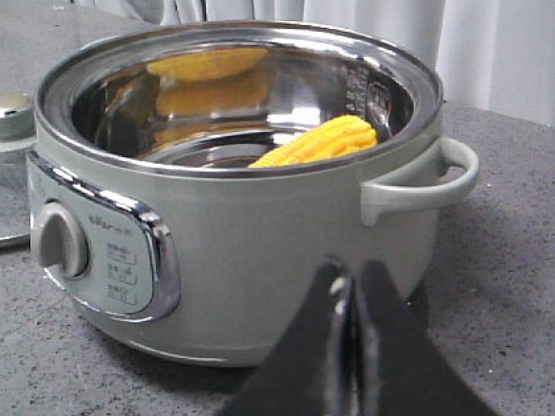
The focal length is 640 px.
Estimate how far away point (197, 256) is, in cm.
30.2
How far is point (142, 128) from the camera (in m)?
0.463
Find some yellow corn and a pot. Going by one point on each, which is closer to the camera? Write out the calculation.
Yellow corn: pixel (344, 135), depth ≈ 42.6 cm
Pot: pixel (189, 251), depth ≈ 30.2 cm
Comparison: 30.2 < 42.6
Closer to the camera: pot
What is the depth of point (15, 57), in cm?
79.3
